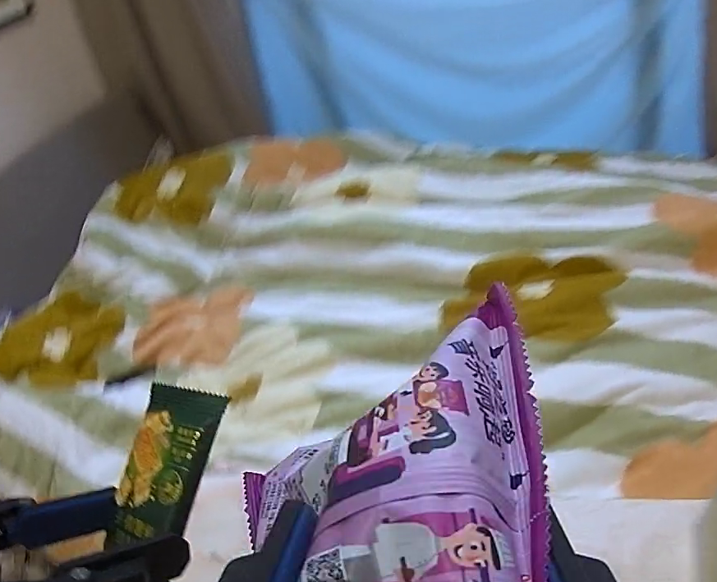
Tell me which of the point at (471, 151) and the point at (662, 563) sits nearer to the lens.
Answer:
the point at (662, 563)
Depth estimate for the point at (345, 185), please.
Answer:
111.8 centimeters
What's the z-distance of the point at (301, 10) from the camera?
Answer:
136.6 centimeters
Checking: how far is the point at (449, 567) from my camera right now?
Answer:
8.0 centimeters
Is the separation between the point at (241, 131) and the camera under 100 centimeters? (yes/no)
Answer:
no
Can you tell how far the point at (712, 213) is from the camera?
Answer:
75.5 centimeters
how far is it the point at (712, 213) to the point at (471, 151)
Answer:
62.6 centimeters
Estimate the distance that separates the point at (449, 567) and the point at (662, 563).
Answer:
29.3 centimeters
